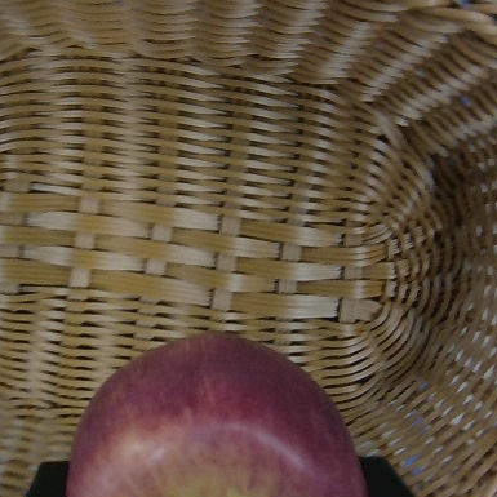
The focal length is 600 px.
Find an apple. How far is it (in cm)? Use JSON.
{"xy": [213, 461], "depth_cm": 12.0}
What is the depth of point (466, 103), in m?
0.252
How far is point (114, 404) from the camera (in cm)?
13.5
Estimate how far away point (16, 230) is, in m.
0.269
